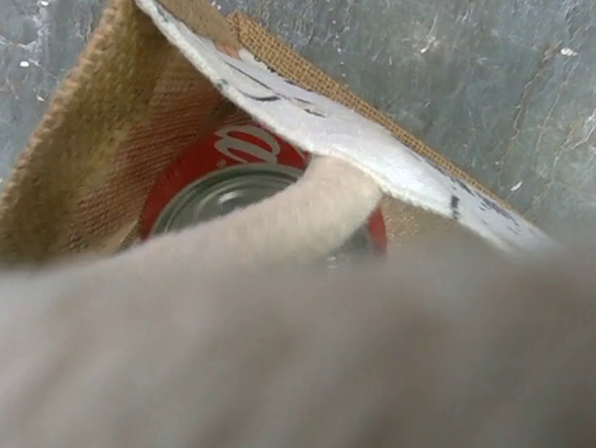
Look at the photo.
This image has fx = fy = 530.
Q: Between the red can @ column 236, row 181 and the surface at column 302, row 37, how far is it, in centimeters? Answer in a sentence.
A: The direct distance between the surface at column 302, row 37 and the red can @ column 236, row 181 works out to 12.3 cm.
